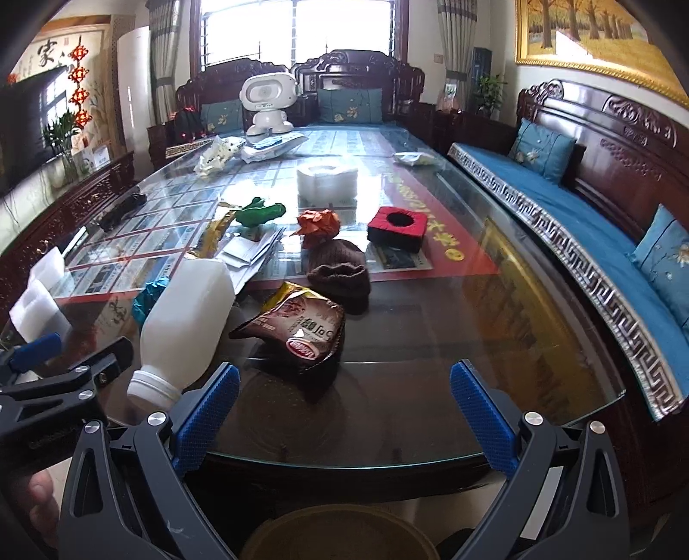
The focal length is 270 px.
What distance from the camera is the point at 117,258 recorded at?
302 mm

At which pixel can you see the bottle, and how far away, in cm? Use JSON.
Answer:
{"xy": [185, 319], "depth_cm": 15.9}

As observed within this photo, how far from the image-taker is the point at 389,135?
97.6 centimetres

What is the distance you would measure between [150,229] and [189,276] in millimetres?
286

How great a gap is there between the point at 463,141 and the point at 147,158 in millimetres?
2472

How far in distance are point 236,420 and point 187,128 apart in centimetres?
224.4

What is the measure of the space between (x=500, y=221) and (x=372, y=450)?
422 mm

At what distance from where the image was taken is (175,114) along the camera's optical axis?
4.718 feet

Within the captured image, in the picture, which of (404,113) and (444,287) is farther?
(404,113)

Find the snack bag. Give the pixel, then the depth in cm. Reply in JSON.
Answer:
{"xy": [302, 328], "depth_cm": 18.6}

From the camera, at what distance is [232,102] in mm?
1671

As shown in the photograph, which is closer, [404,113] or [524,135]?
[524,135]

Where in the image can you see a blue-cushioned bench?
(581, 224)

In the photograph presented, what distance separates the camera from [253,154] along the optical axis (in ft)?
1.930

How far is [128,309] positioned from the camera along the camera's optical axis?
0.229 metres

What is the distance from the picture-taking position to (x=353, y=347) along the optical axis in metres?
0.210

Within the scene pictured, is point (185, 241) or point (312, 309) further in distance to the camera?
point (185, 241)

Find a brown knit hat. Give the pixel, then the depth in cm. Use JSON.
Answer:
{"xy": [340, 269], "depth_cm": 24.2}

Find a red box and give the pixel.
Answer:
(398, 226)

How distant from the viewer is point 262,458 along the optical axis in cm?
14.0

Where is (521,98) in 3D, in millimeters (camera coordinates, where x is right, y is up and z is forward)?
(1301, 1385, 1205)

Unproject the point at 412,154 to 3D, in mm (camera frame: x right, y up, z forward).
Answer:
(181, 346, 607)
